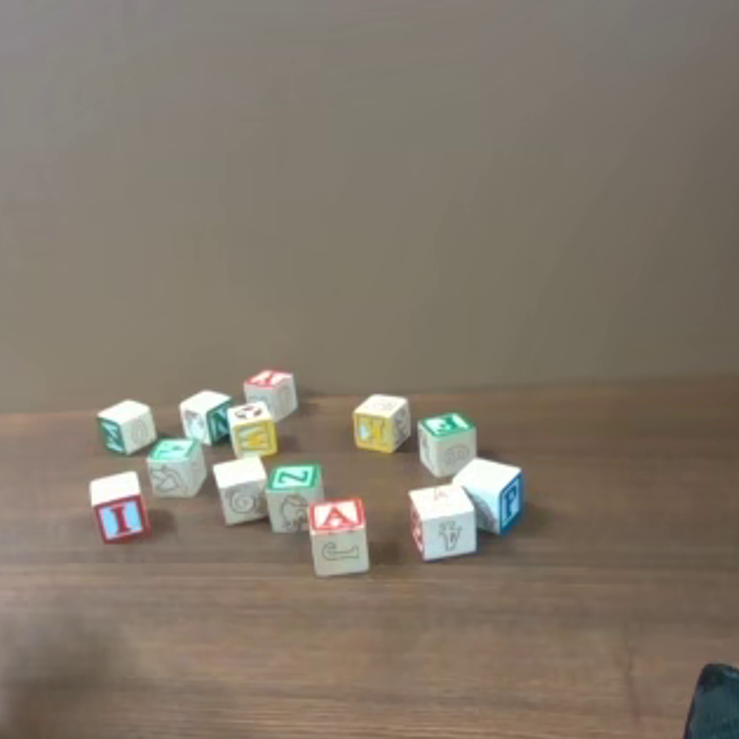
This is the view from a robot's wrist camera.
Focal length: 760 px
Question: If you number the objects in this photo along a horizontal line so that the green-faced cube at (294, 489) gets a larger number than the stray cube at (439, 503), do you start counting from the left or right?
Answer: right

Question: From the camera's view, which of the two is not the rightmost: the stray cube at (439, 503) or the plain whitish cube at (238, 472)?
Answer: the plain whitish cube

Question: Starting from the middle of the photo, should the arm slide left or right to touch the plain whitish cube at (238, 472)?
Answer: left

